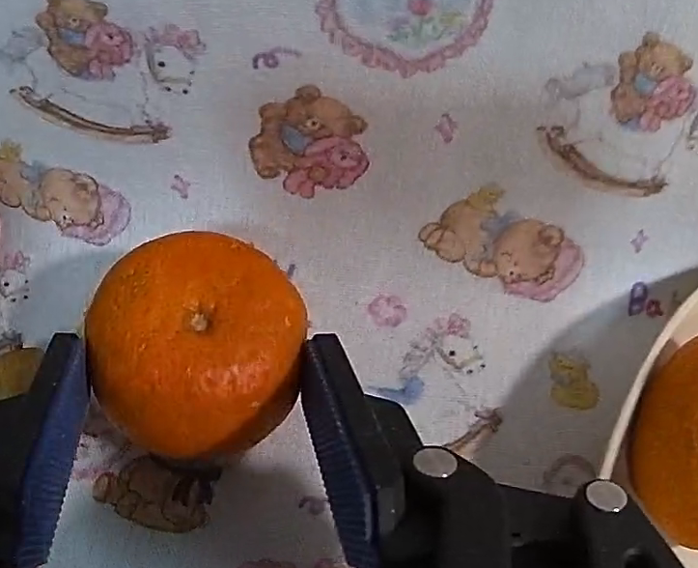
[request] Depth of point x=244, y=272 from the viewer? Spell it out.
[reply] One hundred twenty-three millimetres
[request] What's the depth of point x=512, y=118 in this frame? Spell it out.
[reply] One hundred thirty-one millimetres
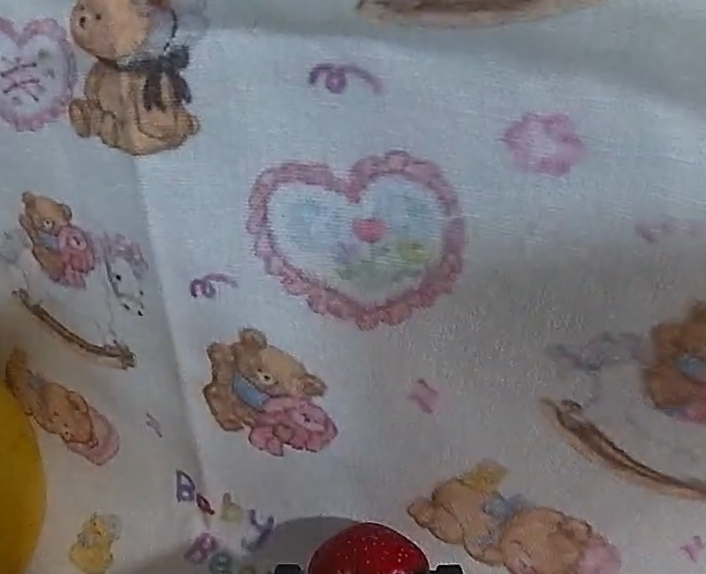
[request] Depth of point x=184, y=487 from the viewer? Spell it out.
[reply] One hundred forty-eight millimetres
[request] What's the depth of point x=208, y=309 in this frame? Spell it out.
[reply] One hundred sixteen millimetres
